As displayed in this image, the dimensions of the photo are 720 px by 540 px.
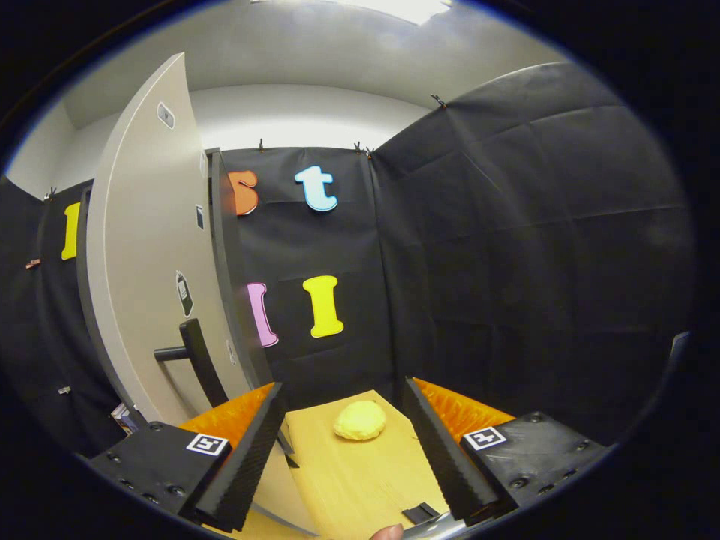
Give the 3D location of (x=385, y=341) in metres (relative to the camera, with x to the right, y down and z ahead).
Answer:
(0.117, 0.362, 1.027)

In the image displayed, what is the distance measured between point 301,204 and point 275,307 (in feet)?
1.569

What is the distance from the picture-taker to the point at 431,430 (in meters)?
0.081

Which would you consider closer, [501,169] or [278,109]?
[501,169]

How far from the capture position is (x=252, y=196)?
826mm

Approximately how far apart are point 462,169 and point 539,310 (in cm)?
52.7

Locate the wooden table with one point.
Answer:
(368, 480)

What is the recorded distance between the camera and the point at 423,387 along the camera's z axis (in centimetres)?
12.0

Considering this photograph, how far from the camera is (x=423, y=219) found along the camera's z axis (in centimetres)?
84.2

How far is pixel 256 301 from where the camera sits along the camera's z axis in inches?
31.96

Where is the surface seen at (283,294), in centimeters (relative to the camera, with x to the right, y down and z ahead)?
(-28.5, 10.4, 86.5)

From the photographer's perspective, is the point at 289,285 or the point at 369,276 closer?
the point at 289,285

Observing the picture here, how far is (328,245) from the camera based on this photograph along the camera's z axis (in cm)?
96.4

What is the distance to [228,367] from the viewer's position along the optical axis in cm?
25.9

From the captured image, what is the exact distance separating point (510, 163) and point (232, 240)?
74.7cm

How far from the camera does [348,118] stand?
3.839ft

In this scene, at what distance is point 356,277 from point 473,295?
0.489m
